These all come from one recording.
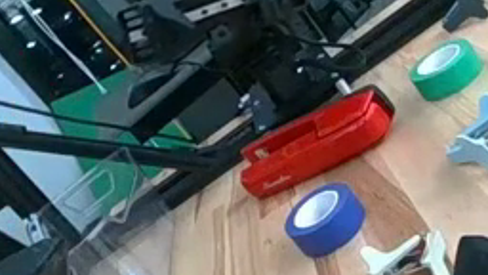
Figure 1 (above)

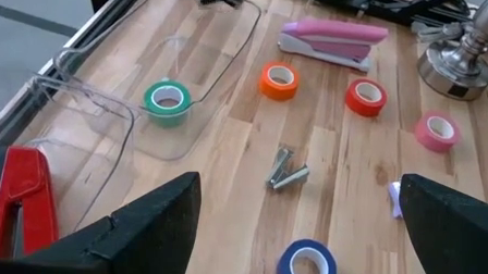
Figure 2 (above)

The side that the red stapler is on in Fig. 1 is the right.
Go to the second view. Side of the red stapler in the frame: left.
